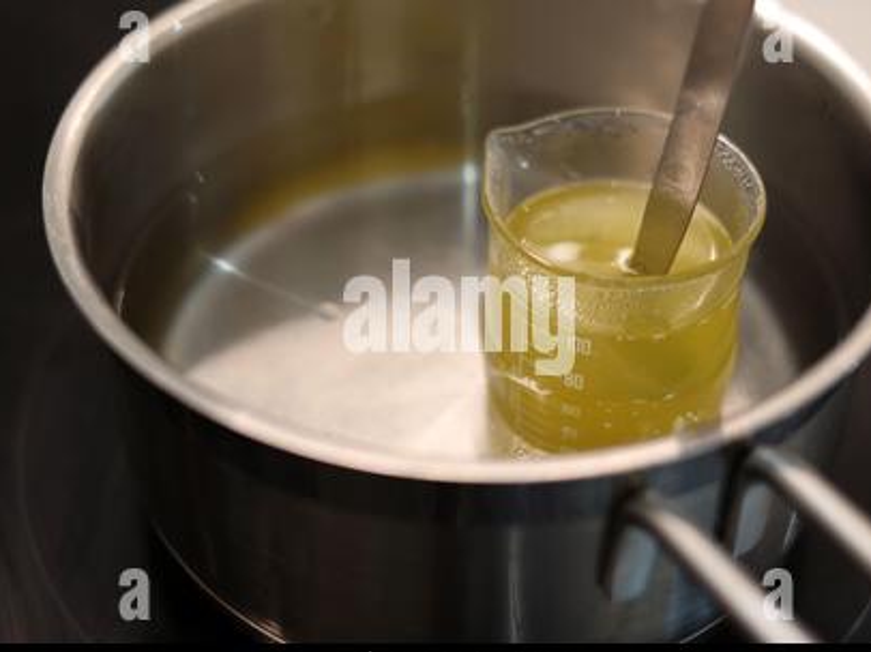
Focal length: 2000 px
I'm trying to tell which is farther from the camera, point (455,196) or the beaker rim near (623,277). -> point (455,196)
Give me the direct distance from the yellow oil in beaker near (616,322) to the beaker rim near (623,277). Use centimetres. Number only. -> 1.0
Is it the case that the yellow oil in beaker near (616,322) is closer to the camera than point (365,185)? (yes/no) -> yes
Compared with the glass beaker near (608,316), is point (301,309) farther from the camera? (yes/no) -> yes
